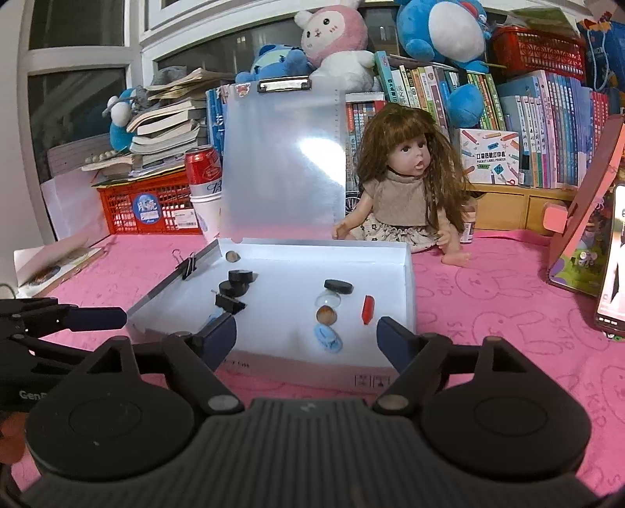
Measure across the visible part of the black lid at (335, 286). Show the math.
Actual size ≈ 3.5 cm
Edge pixels: (324, 284), (353, 289)
Size in the image = √((353 - 324)² + (289 - 284)²) = 29 px
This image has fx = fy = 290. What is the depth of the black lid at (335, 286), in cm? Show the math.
Depth = focal length · actual size / size in the image = 290 · 3.5 / 29 = 35.0 cm
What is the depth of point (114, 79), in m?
0.660
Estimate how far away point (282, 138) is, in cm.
50.0
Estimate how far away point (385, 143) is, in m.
0.378
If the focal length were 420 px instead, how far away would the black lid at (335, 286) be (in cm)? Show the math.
Depth = focal length · actual size / size in the image = 420 · 3.5 / 29 = 50.7 cm
